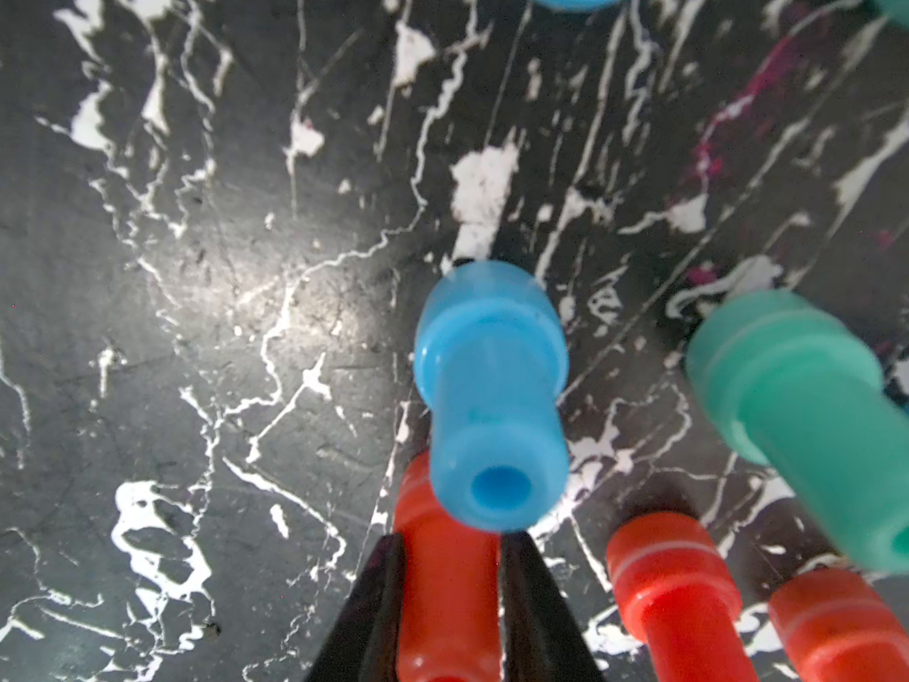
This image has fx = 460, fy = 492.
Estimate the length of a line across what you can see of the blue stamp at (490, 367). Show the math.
True size ≈ 4.1 cm
Edges: (490, 260), (492, 531)
Size in the image = sqrt((492 - 490)^2 + (531 - 260)^2) = 271 px
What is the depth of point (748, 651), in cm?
13.5
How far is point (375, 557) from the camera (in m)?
0.09
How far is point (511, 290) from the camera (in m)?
0.07
